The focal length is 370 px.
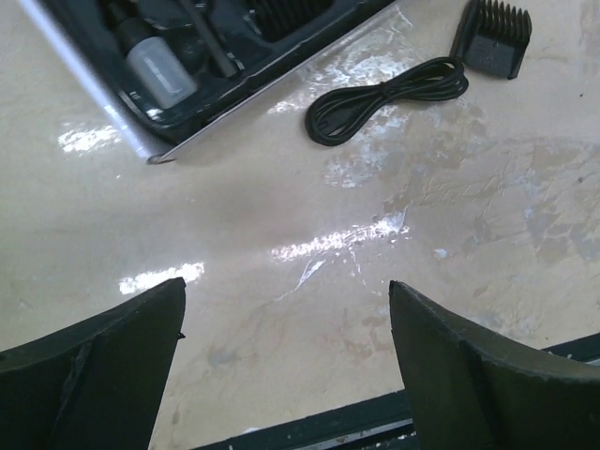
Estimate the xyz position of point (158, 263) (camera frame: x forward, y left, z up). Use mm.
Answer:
(252, 102, -25)

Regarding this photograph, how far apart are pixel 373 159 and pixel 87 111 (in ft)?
0.621

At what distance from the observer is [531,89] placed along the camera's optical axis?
0.870ft

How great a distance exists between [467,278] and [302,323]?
13.5 centimetres

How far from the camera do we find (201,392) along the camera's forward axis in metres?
0.274

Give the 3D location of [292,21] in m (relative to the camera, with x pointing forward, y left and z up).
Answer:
(0.187, 0.007, 0.107)

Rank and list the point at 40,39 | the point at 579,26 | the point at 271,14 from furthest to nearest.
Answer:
the point at 579,26, the point at 40,39, the point at 271,14

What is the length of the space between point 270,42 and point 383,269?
0.569ft

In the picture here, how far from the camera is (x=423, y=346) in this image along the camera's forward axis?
0.107m

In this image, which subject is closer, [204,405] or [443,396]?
[443,396]

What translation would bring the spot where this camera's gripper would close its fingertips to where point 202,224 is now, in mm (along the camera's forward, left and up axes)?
(102, 63, 27)

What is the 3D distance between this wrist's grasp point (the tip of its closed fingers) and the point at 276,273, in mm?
118

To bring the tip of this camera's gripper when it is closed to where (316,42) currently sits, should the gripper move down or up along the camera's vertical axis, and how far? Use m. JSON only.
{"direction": "up", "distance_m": 0.119}

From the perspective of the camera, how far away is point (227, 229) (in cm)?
25.4

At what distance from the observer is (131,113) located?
0.178m

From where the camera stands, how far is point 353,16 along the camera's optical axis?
0.186 metres

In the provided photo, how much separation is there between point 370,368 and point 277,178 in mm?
168

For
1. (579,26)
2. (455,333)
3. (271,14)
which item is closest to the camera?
(455,333)

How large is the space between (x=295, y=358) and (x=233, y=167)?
0.151 metres

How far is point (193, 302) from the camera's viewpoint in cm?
26.0

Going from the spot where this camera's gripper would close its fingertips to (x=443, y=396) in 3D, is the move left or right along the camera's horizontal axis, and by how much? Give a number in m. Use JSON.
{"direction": "right", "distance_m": 0.043}

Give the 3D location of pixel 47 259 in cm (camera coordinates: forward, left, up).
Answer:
(24.0, 17.2, -2.1)

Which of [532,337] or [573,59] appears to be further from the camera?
[532,337]

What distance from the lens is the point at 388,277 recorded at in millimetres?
278

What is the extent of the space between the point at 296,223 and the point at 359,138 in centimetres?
7.4

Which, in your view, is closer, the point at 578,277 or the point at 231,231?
the point at 231,231

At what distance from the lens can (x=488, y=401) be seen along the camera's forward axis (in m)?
0.070
